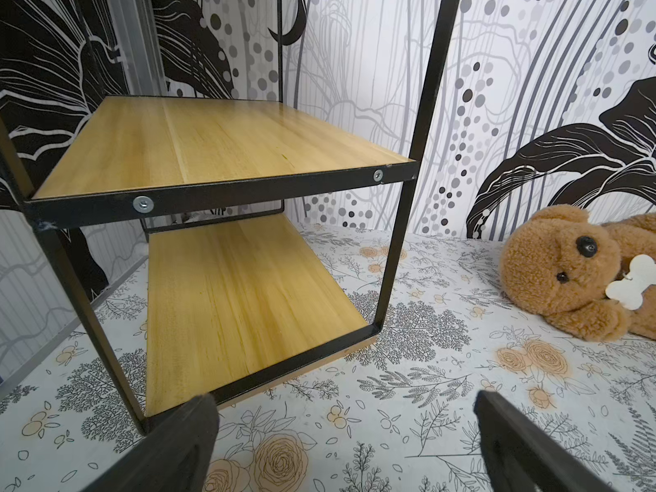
What distance separates point (498, 190) from the camera?
The depth is 47.7 cm.
Point (25, 270) is how far from point (498, 190)?
63.7 cm
Measure the straight-line distance from point (519, 442) to point (32, 91).
Around 45.2 cm.
Depth of point (519, 442) from the viewer?
I'd say 7.0 cm.
In the actual world, point (31, 96) is how far from point (602, 311)?
Somewhere around 62.7 cm.
Camera-to-point (602, 311) range?
The camera is 28.8 cm from point (602, 311).
Checking: how far is point (32, 91) from my camera right now?
About 29.3 cm.
